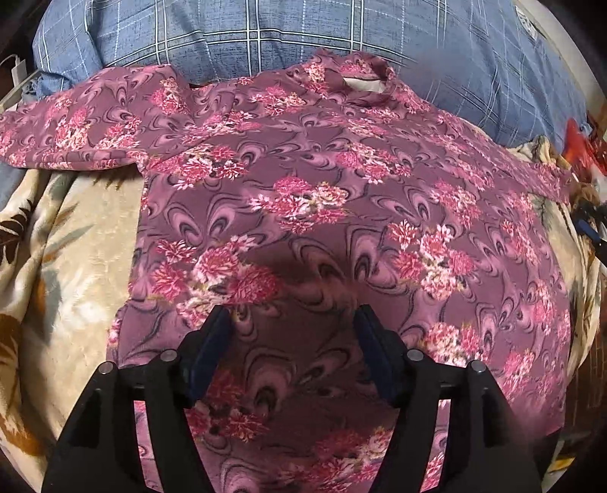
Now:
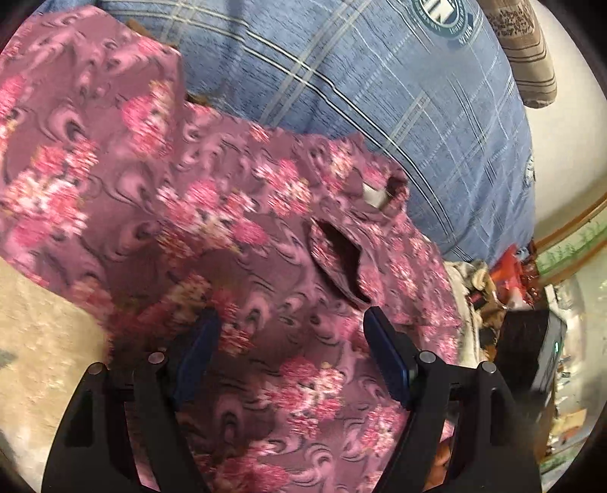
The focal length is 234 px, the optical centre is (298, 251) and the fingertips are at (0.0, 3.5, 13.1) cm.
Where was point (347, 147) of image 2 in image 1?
[315, 60]
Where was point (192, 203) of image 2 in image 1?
[205, 124]
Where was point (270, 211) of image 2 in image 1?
[267, 115]
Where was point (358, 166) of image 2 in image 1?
[328, 66]
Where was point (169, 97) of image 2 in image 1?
[173, 84]
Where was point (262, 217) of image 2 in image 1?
[261, 119]
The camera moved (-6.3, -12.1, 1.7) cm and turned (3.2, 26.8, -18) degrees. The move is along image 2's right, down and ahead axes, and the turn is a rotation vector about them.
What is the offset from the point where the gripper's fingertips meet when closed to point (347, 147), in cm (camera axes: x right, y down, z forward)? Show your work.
Same point in image 1: (315, 60)
Lens distortion: too large to triangulate
Depth ≈ 22.1 cm
Right of the camera ≈ 5.0 cm
Down from the camera ≈ -10.8 cm
Offset = (right, down, depth) − fingertips = (5.0, -10.8, 22.1) − (0.0, 3.5, 13.1) = (5.0, -14.3, 9.0) cm
Between the fingers? no
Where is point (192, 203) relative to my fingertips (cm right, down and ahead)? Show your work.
Same point in image 1: (205, 124)
Lens distortion: too large to triangulate
Depth ≈ 12.5 cm
Right of the camera ≈ -6.2 cm
Down from the camera ≈ -2.9 cm
Offset = (right, down, depth) − fingertips = (-6.2, -2.9, 12.5) − (0.0, 3.5, 13.1) = (-6.2, -6.4, -0.6) cm
Between the fingers? no
